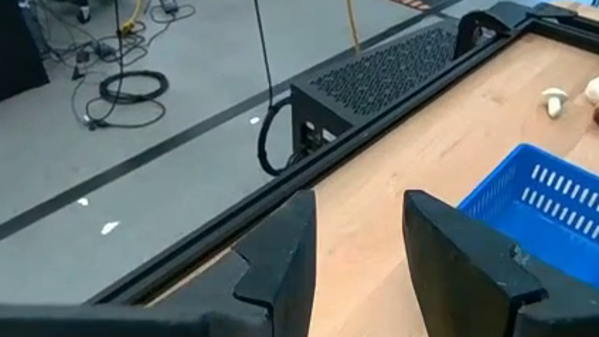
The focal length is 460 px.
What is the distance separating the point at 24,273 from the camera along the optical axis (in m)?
1.367

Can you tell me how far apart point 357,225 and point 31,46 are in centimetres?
212.5

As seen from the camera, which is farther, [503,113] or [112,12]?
[112,12]

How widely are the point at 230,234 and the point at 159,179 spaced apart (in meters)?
1.335

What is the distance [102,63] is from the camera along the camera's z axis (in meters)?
2.292

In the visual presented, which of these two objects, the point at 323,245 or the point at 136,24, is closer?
the point at 323,245

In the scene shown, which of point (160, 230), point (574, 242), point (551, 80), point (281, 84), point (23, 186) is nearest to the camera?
point (574, 242)

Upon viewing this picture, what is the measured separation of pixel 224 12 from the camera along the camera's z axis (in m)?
2.748

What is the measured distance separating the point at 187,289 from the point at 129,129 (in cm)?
193.8

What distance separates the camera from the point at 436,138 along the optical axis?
1.625ft

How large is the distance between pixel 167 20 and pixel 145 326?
2.878m

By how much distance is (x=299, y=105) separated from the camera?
1104 mm

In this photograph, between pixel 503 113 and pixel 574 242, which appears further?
pixel 503 113

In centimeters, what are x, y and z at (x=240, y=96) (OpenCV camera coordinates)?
(-26.2, -32.0, 204.3)

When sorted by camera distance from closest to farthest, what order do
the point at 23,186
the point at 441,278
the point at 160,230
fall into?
the point at 441,278 < the point at 160,230 < the point at 23,186

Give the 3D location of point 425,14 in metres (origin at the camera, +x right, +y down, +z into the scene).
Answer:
(0.762, -0.928, 2.688)

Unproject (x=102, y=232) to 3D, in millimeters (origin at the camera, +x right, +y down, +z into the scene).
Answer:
(-613, 199, 1470)

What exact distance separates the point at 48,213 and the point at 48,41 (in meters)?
1.286

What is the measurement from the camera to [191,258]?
371 millimetres

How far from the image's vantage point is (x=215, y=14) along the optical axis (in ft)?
8.903

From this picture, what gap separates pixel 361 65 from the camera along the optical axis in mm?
1133

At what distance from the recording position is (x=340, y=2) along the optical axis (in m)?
2.843

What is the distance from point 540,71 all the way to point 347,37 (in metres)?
1.958
